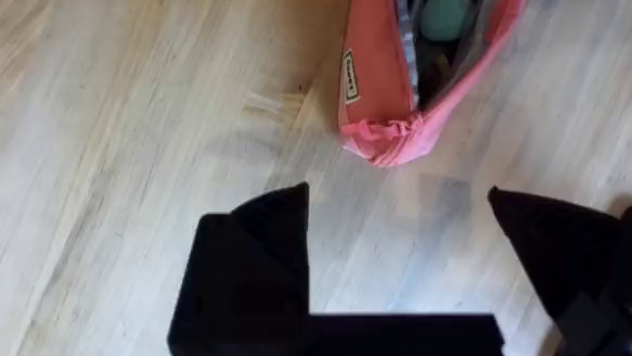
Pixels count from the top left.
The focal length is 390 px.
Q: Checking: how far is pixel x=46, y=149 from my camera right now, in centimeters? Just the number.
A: 34.0
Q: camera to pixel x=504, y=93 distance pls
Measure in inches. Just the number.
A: 13.4
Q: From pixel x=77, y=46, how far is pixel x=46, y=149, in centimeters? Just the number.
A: 9.3
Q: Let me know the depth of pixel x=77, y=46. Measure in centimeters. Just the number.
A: 33.8
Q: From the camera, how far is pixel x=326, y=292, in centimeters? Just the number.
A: 34.3
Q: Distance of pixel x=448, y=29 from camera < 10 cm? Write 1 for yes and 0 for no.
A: 0
